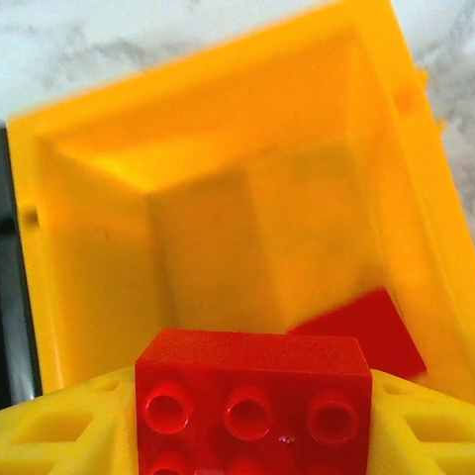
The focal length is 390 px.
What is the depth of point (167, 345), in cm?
7.9
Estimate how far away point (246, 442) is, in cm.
7.1
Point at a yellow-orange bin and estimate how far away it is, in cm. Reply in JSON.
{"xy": [260, 180], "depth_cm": 18.2}
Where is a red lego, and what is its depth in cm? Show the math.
Location: (232, 403)
Edges: (137, 402), (370, 402)
Size in the image = 370 − 137 = 233 px
Real size ≈ 4.3 cm
Depth = focal length × real size / size in the image = 390 × 4.3 / 233 = 7.2 cm
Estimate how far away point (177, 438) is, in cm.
7.3
